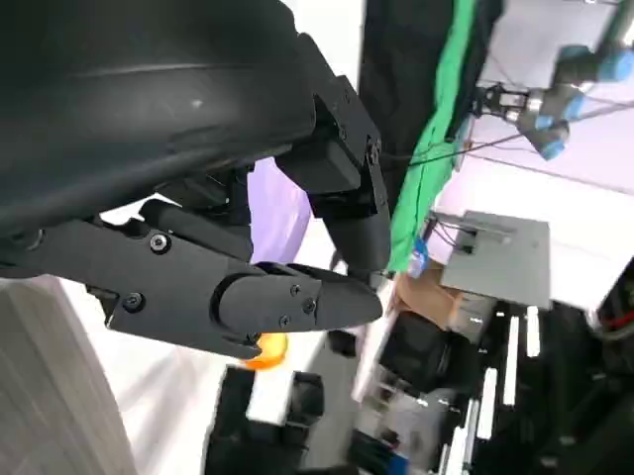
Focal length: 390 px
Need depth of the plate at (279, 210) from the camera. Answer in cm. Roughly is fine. 46 centimeters
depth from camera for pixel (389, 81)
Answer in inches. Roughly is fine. 32 inches
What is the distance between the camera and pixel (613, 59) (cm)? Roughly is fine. 94 centimeters
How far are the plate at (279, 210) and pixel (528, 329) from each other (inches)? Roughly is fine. 212 inches
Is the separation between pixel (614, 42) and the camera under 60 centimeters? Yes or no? No
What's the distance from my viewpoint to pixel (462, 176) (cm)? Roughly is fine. 214 centimeters
